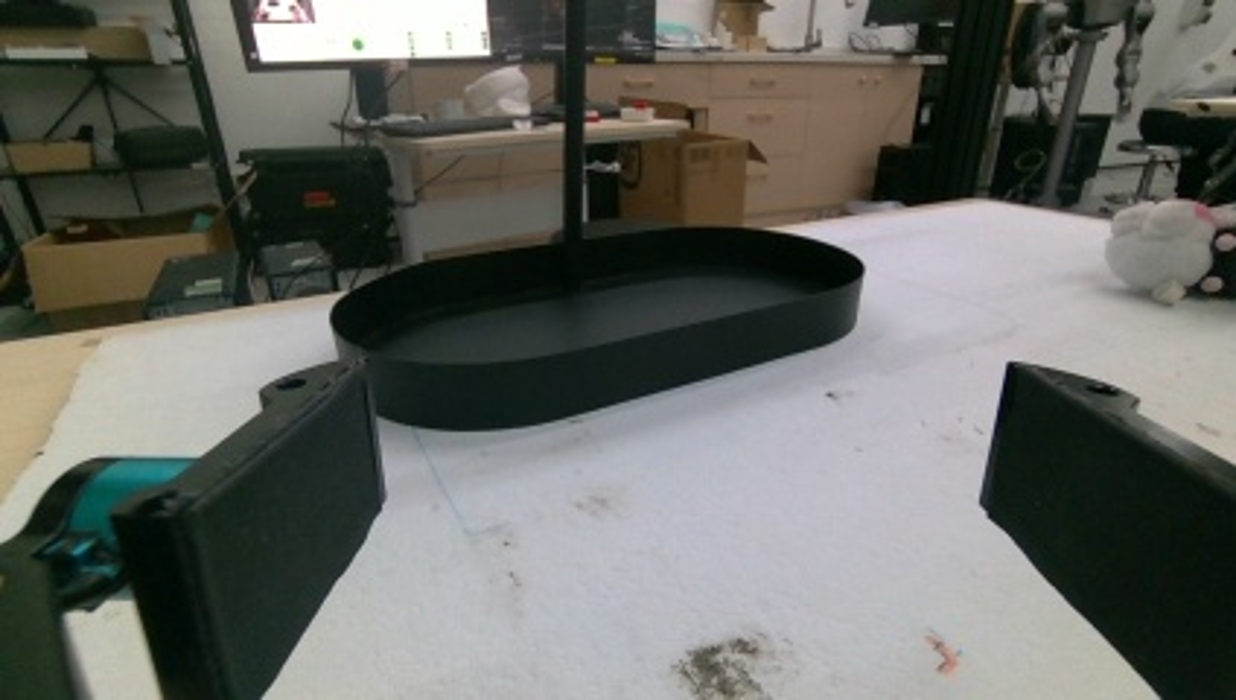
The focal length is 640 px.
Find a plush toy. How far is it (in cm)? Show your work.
Position in the image: (1167, 240)
Edge pixels: (1170, 202), (1170, 301)
Size in pixels = 301 − 202 = 99 px
Actual size ≈ 6.0 cm
Depth = focal length × actual size ÷ size in pixels = 640 × 6.0 ÷ 99 = 38.8 cm
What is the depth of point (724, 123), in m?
2.72
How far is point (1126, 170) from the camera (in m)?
3.60
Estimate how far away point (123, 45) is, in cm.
225.3
